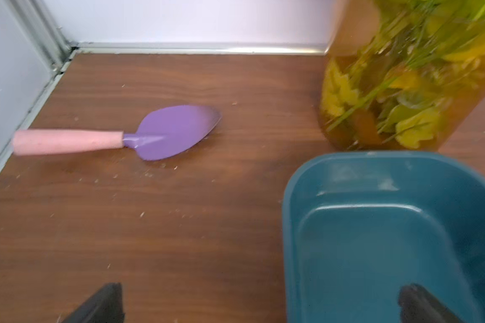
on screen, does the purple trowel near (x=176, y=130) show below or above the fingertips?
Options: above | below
above

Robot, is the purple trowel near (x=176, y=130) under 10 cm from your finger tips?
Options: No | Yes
No

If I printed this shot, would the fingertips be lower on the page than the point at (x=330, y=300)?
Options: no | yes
no

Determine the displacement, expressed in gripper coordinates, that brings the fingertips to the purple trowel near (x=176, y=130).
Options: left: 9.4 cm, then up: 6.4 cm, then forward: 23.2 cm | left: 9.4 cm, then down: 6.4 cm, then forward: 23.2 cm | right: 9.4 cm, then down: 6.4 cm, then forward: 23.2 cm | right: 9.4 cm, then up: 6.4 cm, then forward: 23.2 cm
left: 9.4 cm, then down: 6.4 cm, then forward: 23.2 cm

